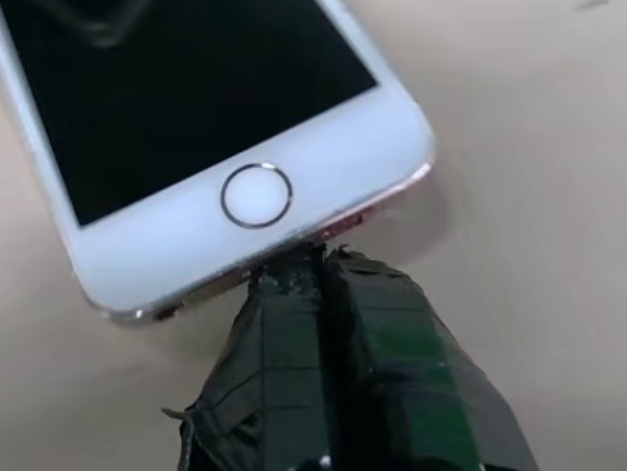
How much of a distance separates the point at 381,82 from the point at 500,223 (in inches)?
1.21

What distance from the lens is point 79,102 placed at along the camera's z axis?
0.096 meters

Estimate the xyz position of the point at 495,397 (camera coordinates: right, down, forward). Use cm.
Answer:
(1.9, 1.7, 6.7)

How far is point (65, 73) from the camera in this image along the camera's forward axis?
98mm

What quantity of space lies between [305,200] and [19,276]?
0.051 meters

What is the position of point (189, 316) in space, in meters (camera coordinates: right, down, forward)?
(-0.020, 0.013, 0.099)

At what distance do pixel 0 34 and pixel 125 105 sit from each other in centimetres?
2.8

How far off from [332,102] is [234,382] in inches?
2.02

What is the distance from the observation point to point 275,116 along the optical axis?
3.79 inches

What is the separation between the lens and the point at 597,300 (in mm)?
100

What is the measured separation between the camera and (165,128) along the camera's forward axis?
0.095m

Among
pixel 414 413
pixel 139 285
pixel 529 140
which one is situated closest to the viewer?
pixel 414 413

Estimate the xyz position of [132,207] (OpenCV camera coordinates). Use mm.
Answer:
(-27, -4, 90)

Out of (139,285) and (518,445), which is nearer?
(518,445)

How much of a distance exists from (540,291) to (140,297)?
0.204 ft

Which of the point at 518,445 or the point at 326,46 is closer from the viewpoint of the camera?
the point at 518,445

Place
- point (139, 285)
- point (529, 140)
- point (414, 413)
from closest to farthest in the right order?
point (414, 413) → point (139, 285) → point (529, 140)

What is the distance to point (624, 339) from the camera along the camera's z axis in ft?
0.321

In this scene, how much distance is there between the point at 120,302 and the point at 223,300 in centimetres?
2.0

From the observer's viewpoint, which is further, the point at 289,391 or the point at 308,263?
the point at 308,263

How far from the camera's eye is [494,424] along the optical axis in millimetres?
64

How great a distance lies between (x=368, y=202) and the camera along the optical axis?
0.093 metres

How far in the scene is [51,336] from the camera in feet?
0.313
